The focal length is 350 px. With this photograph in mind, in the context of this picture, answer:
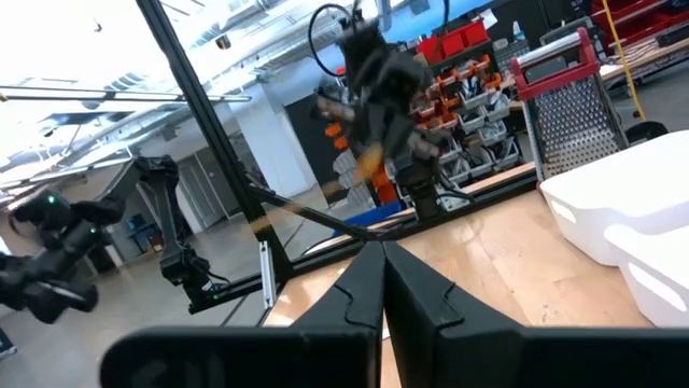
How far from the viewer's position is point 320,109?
1.449 feet

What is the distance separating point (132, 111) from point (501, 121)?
4513 mm

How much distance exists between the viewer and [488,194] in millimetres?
730

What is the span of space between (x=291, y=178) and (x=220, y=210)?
1071 millimetres

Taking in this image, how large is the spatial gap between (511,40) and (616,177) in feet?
14.056

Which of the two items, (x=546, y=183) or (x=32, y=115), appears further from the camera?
(x=32, y=115)

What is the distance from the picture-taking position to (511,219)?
0.621 meters

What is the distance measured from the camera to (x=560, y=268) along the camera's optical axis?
1.428 feet

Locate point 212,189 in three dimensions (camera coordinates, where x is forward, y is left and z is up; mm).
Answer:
(4713, 1800, 104)

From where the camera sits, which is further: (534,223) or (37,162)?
(37,162)

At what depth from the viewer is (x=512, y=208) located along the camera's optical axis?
66.2 cm

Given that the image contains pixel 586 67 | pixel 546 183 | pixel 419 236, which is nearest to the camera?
pixel 546 183

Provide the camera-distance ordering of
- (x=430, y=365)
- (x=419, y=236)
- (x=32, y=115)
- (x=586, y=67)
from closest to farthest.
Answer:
(x=430, y=365), (x=586, y=67), (x=419, y=236), (x=32, y=115)

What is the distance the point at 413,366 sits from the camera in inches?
2.82

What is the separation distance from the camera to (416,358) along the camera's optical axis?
0.227ft

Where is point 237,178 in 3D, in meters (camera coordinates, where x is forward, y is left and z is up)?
(0.765, 0.237, 0.041)

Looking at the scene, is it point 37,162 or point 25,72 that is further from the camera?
point 37,162

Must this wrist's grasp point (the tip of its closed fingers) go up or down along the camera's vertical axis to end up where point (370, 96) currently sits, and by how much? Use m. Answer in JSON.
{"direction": "up", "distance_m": 0.143}

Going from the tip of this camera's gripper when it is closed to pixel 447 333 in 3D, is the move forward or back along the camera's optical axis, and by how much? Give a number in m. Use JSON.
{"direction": "back", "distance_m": 0.054}

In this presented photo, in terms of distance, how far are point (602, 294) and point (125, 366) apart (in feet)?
1.481

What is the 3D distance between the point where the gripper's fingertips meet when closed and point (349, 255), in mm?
682

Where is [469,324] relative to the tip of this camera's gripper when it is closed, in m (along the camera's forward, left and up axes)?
(-0.052, -0.010, -0.003)

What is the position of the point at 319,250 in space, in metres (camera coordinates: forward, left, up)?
(0.856, 0.065, -0.132)

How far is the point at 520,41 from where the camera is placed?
4004 mm

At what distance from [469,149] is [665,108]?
216.0 centimetres

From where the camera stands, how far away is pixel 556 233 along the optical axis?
1.695 feet

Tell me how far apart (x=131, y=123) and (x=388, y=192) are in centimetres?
390.5
